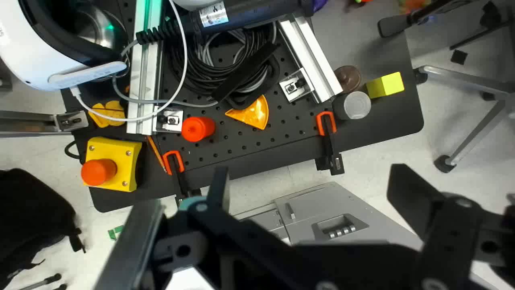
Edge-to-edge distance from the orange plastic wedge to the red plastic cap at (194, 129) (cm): 2.4 cm
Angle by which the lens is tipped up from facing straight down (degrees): 7 degrees
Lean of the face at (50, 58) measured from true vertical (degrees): 42 degrees
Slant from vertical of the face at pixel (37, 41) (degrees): 65 degrees
